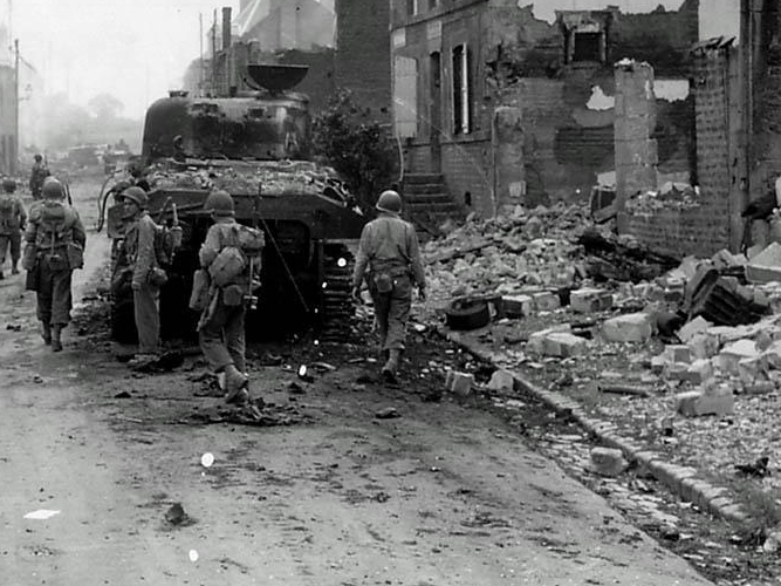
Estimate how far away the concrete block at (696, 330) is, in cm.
1374.2
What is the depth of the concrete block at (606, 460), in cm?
949.2
